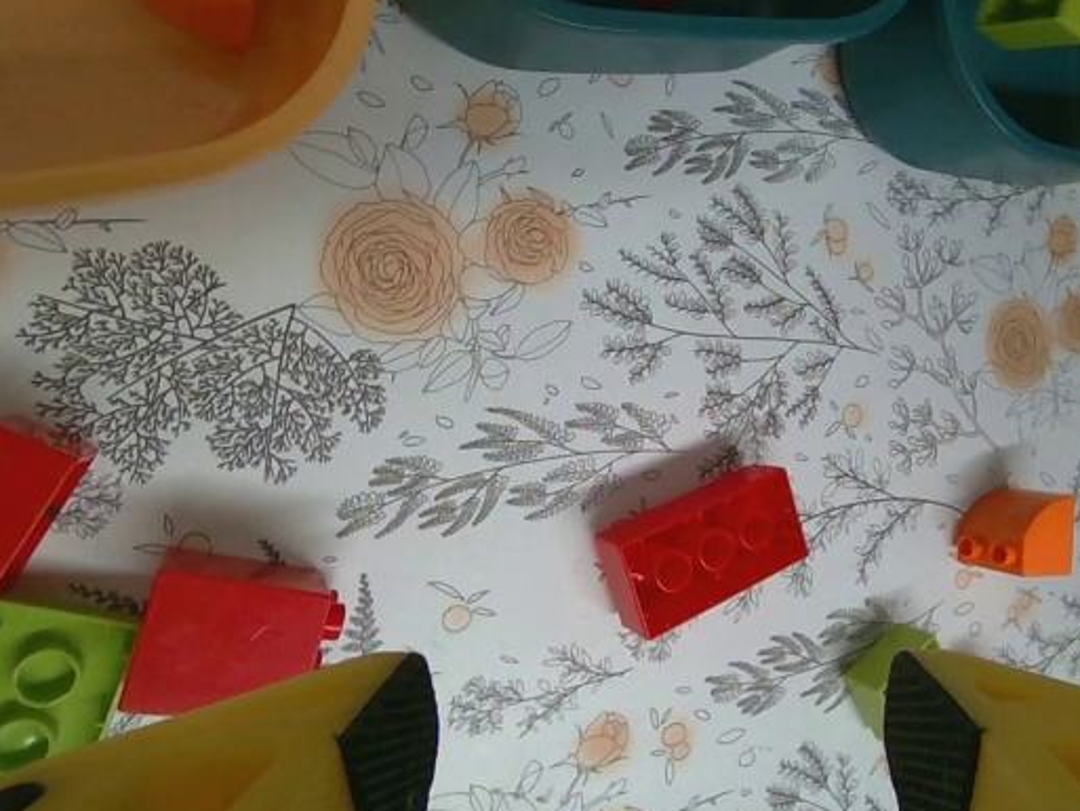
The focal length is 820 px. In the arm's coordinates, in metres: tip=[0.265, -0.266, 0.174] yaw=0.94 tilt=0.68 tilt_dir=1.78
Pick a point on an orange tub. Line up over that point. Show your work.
Orange tub: pixel (93, 102)
Where the gripper would land: (393, 531)
Offset right in the picture ≈ -0.072 m
Offset up in the picture ≈ 0.111 m
Picture right, in the arm's axes = (cos(yaw), sin(yaw)) = (cos(0.94), sin(0.94)) = (0.590, 0.808)
Picture up, in the arm's axes = (-sin(yaw), cos(yaw)) = (-0.808, 0.590)
Move = offset right × picture right + offset up × picture up = -0.072 × (0.590, 0.808) + 0.111 × (-0.808, 0.590) = (-0.132, 0.007) m
Goal = tip + move = (0.265, -0.266) + (-0.132, 0.007) = (0.133, -0.259) m
Length of the move = √((-0.132)² + 0.007²) = 0.132 m
Lined up to begin with (within 0.02 m)? 0.132 ≥ 0.02, so no
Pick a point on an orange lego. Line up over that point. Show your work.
Orange lego: pixel (1013, 529)
Where the gripper would land: (393, 531)
Offset right in the picture ≈ 0.225 m
Offset up in the picture ≈ -0.014 m
Picture right, in the arm's axes = (cos(yaw), sin(yaw)) = (cos(0.94), sin(0.94)) = (0.590, 0.808)
Picture up, in the arm's axes = (-sin(yaw), cos(yaw)) = (-0.808, 0.590)
Move = offset right × picture right + offset up × picture up = 0.225 × (0.590, 0.808) + (-0.014) × (-0.808, 0.590) = (0.144, 0.174) m
Goal = tip + move = (0.265, -0.266) + (0.144, 0.174) = (0.409, -0.092) m
Length of the move = √(0.144² + 0.174²) = 0.226 m
Lined up to begin with (within 0.02 m)? 0.226 ≥ 0.02, so no
